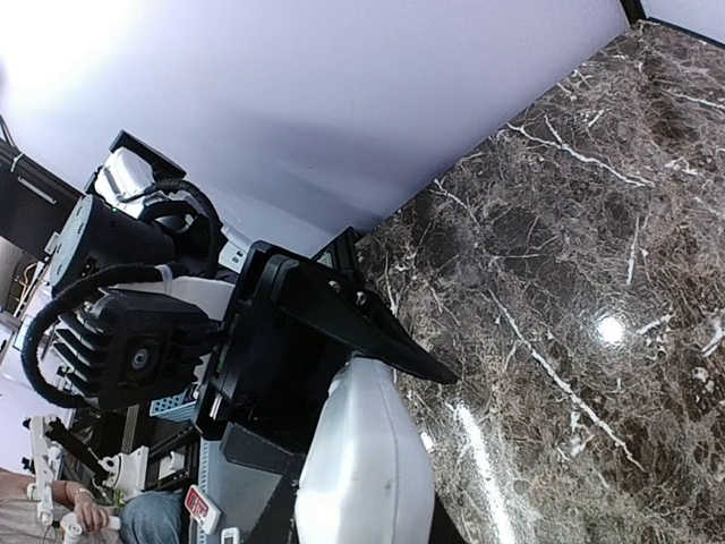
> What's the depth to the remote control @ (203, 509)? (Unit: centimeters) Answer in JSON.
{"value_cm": 60.7}
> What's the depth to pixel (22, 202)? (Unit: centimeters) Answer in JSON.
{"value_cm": 63.0}
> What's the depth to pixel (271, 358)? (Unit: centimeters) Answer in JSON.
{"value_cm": 16.8}
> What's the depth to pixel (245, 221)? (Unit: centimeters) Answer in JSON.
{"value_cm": 71.5}
